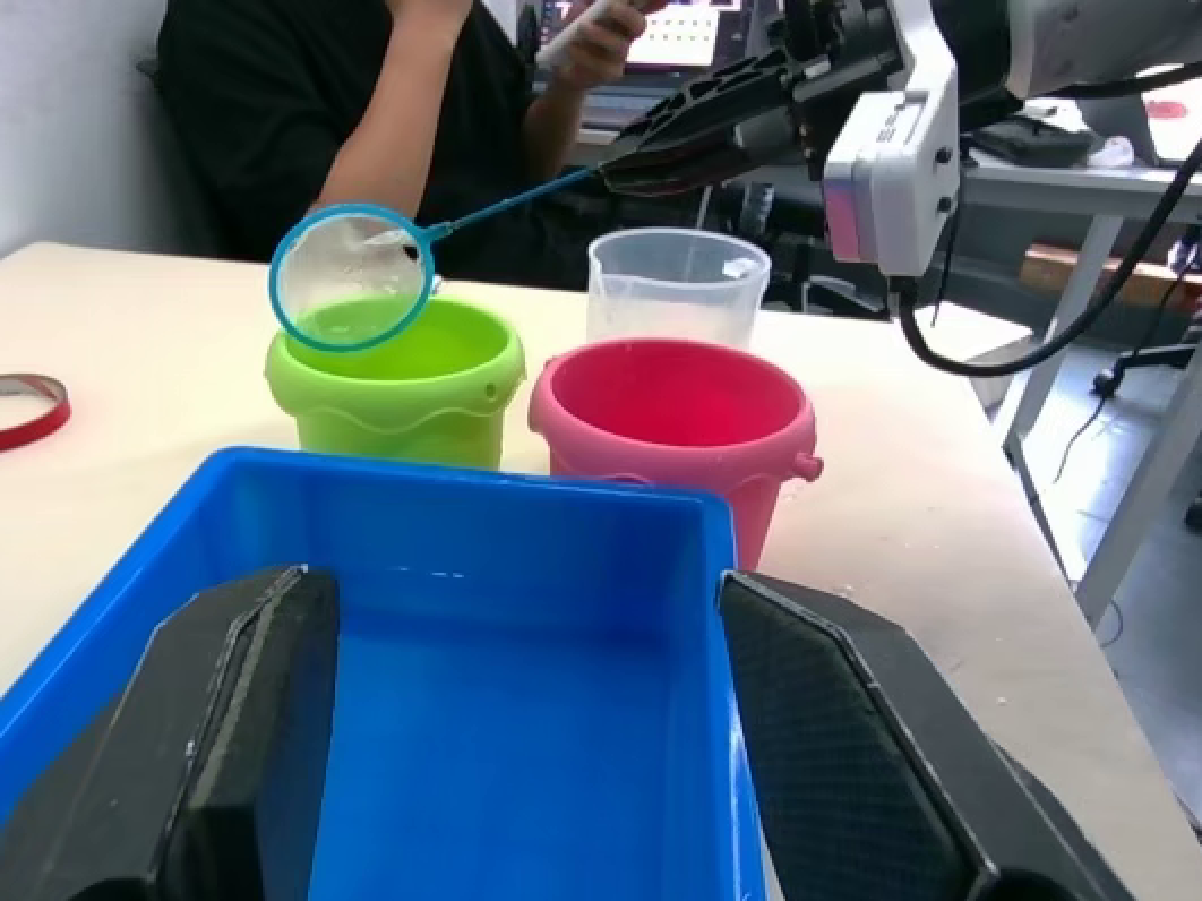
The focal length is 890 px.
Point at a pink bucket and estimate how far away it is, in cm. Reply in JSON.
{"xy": [671, 413], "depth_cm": 35.2}
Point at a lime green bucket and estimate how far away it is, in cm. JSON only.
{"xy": [424, 397], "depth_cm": 33.6}
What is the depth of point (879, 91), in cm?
23.5
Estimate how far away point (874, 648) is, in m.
0.071
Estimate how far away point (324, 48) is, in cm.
85.6
